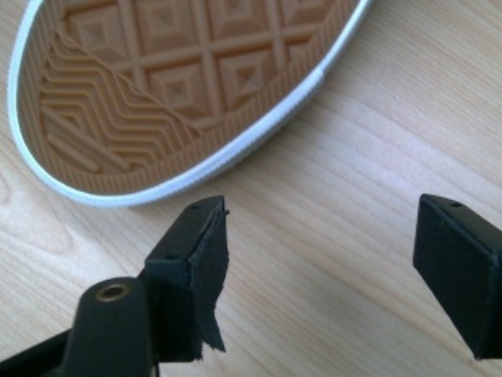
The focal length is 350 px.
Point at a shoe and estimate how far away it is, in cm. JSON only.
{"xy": [156, 85], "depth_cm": 11.9}
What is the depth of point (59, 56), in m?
0.12
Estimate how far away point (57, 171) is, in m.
0.12
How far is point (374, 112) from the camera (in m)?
0.17
